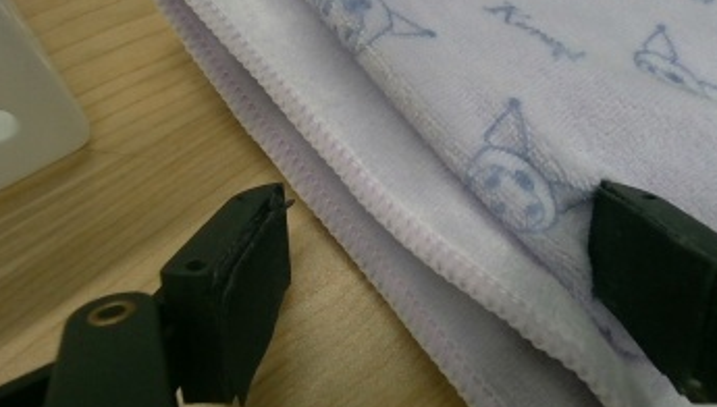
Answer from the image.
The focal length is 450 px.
Measured from the camera, the point at (210,187) is 117 mm away.
distance from the point at (194,275) to the point at (609,214) is roughly 69 mm
Seen from the camera, the point at (194,275) lies at a depth of 64 mm.
From where the picture was taken, the point at (447,71) is about 88 mm away.
As the crow flies, the point at (223,235) to the point at (258,264) is 8 mm.
The point at (258,264) lies at roughly 78 mm from the camera.
Straight-line distance, the point at (661,378) to the point at (447,71): 70 mm.
The camera sees the point at (661,378) at a depth of 79 mm.
